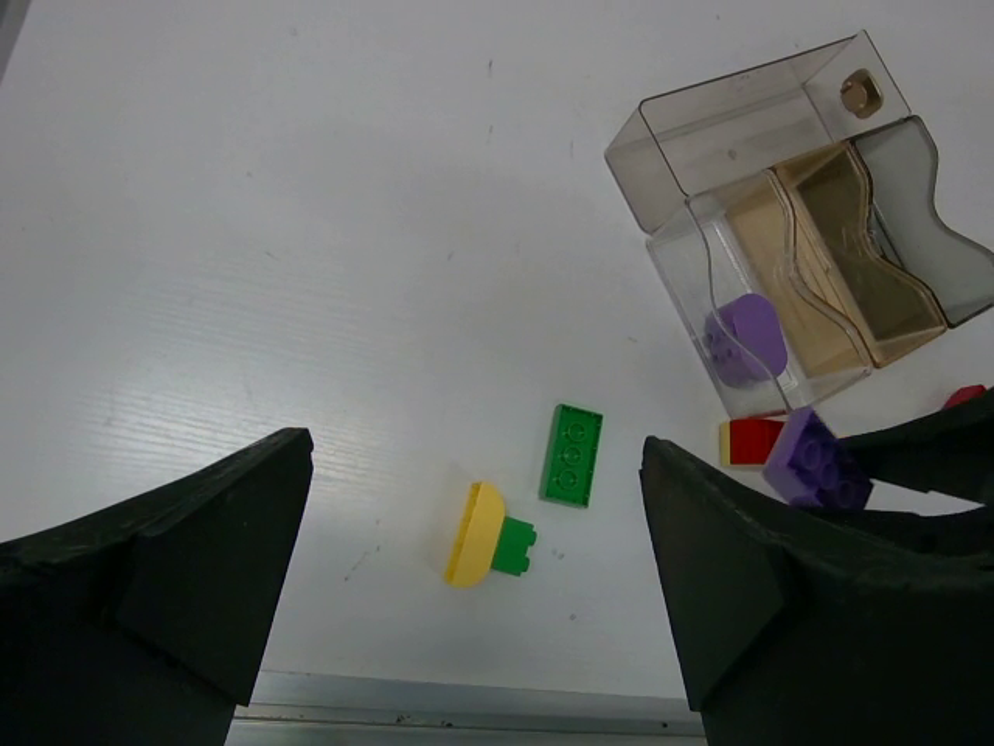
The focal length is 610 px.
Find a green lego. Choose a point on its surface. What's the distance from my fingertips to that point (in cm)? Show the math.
Where the fingertips would meet: at (472, 447), depth ≈ 14.9 cm
Green lego: at (570, 457), depth ≈ 40.7 cm
Forward = object depth − fingertip depth = 40.7 − 14.9 = 25.8 cm
Right of the fingertips ≈ 5.5 cm
Down from the fingertips ≈ 3.6 cm
Distance = √(forward² + right² + down²) = √(25.8² + 5.5² + 3.6²) = 26.6 cm
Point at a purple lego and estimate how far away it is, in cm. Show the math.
Pixel: (750, 319)
Edges: (731, 302), (757, 380)
Size in the image = √((757 − 731)² + (380 − 302)²) = 82 px
True size ≈ 5.5 cm
Distance from the camera = focal length × true size ÷ size in the image = 610 × 5.5 ÷ 82 = 40.9 cm
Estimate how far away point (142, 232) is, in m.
0.370
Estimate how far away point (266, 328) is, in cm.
37.8
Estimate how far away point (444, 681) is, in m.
0.366
